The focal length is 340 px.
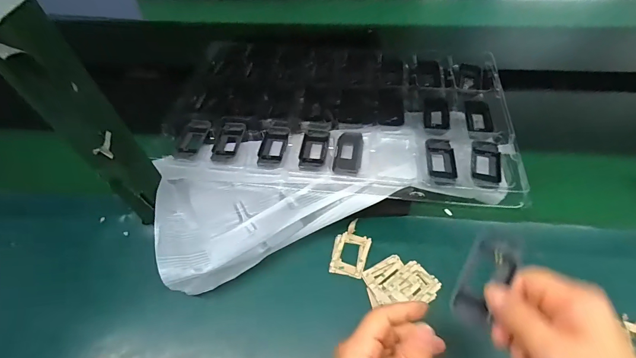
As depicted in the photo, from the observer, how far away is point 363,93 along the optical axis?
1.771ft

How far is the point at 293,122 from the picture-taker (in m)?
0.516

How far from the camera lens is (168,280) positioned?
0.372 m

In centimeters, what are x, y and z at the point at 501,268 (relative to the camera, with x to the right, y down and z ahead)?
(14.8, 7.2, 27.4)

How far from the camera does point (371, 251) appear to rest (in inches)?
17.79

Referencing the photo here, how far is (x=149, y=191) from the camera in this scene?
42.6 centimetres

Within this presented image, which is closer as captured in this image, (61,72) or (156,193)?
(61,72)

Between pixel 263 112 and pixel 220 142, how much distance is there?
82mm

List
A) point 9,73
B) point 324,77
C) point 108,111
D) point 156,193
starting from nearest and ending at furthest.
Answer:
point 9,73 < point 108,111 < point 156,193 < point 324,77

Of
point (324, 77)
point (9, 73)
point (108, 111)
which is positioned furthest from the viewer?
point (324, 77)

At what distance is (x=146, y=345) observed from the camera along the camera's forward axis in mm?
410

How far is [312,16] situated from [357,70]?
56.6cm

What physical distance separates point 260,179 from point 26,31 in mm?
269

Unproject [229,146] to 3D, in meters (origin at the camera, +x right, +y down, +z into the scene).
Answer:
(-0.129, -0.047, 0.494)

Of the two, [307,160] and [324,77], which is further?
[324,77]

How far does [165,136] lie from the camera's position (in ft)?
1.634

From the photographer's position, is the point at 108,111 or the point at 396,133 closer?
the point at 108,111

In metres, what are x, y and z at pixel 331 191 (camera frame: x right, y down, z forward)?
(0.018, 0.017, 0.450)

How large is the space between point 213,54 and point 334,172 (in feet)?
1.170

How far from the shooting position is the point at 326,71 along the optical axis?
0.578 metres

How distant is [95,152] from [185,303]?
0.687ft

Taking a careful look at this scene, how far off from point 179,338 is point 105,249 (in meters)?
0.186

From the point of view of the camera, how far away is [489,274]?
274 mm
